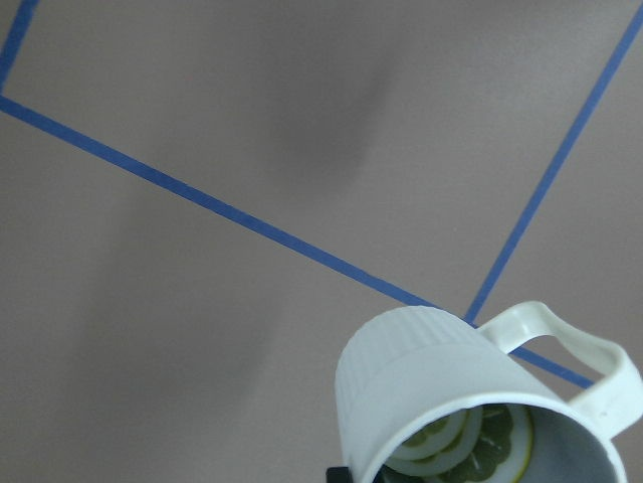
How far from the camera would you say the surface at (146,122) is?
13.2 in
How far from the camera would you say the surface at (568,202) is?
15.3 in
How far from the camera would you say the surface at (184,364) is?
14.8 in
How far from the camera would you say the surface at (360,118) is?
13.9 in
How far from the camera would you say the surface at (594,83) is?
14.6 in
How far from the camera would you say the surface at (200,68) is?
13.0 in
The surface at (396,152) — depth?
14.2 in
